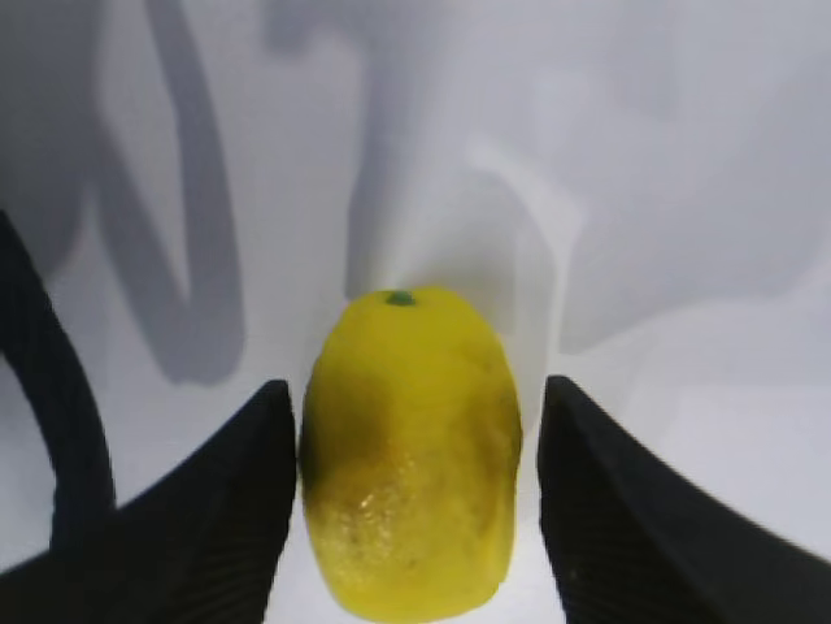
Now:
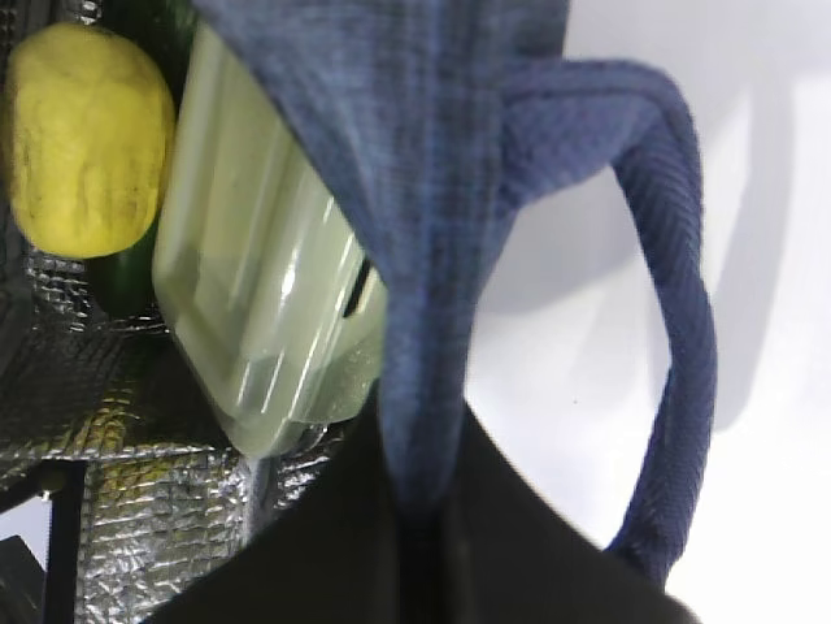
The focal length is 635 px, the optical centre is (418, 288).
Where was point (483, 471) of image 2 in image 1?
on the gripper
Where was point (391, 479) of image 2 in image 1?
on the gripper
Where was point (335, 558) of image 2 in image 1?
on the gripper
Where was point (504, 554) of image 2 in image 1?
on the gripper
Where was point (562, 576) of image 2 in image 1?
on the gripper
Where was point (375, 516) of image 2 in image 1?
on the gripper
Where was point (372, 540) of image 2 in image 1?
on the gripper
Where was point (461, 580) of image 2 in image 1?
on the gripper
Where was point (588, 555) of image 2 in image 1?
on the gripper
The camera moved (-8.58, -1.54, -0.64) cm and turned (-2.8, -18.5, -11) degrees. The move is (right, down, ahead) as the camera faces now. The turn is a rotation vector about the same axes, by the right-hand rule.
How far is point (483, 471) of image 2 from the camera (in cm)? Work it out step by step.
Match in image 1: it moves with the camera, so can't triangulate
Estimated depth: about 8.6 cm
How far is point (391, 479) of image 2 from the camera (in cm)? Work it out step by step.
Match in image 1: it moves with the camera, so can't triangulate
Estimated depth: about 8.4 cm
